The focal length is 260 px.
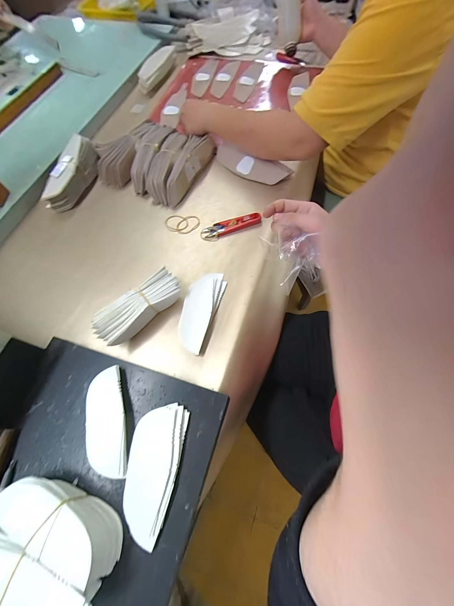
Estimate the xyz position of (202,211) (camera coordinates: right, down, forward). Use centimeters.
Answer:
(-5.2, -19.0, 53.9)

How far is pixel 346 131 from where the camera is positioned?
448 millimetres

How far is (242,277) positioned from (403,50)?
399 mm

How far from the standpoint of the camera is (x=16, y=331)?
44.9cm

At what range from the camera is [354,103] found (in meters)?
0.415

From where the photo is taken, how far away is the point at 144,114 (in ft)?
2.368

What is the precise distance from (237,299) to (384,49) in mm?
422

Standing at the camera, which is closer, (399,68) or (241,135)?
(399,68)

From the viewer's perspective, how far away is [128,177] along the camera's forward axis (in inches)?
22.30

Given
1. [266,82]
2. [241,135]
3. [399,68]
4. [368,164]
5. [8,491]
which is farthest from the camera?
[266,82]

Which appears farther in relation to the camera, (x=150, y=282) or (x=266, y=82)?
(x=266, y=82)

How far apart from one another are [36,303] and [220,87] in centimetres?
72.7

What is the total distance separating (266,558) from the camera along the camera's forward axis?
80.6 centimetres

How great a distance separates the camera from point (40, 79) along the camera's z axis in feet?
2.307

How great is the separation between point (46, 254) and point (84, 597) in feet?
1.648

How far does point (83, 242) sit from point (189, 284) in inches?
9.30

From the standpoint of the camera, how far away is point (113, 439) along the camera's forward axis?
0.341m

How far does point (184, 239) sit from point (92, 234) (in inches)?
7.37

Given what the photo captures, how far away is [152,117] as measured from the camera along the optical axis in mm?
735

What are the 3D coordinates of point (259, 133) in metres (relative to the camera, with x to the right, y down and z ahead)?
(0.063, -0.326, 0.498)

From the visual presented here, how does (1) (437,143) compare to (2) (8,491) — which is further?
(1) (437,143)

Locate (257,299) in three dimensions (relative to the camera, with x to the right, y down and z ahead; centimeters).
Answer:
(5.3, -0.6, 46.0)

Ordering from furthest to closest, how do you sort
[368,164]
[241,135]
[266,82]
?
[266,82]
[368,164]
[241,135]
